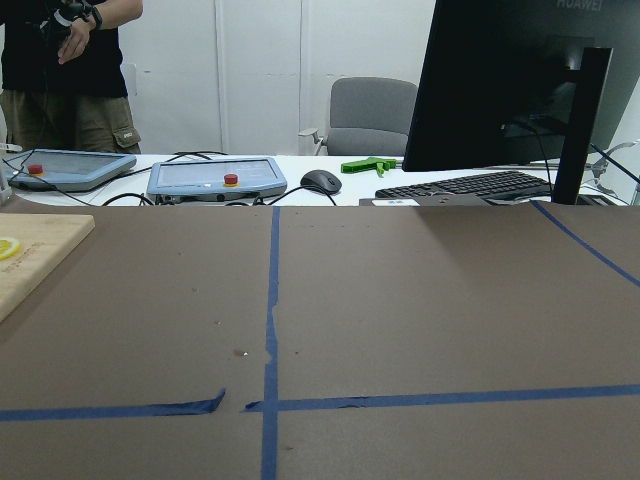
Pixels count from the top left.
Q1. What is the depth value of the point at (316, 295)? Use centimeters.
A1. It's roughly 46.6 centimeters from the lens.

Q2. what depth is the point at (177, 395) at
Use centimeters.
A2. 33.5 centimeters, roughly.

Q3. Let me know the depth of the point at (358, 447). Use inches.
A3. Estimated at 11.7 inches.

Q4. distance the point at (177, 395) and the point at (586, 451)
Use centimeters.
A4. 28.1 centimeters or so.

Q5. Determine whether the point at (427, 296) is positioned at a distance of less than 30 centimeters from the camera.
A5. no

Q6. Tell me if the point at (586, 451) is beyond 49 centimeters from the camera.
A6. no

